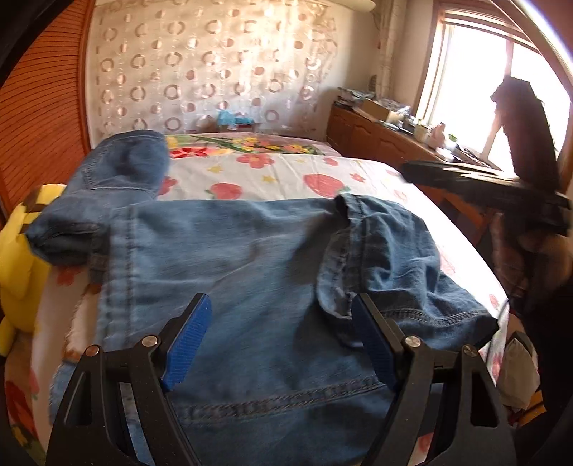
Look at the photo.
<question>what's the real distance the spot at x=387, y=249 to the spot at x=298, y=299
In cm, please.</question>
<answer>9.0</answer>
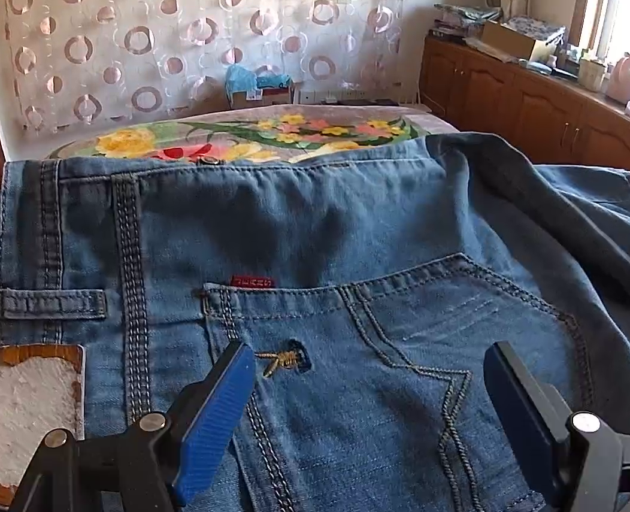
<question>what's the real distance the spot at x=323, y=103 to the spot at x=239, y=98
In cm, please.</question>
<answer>46.4</answer>
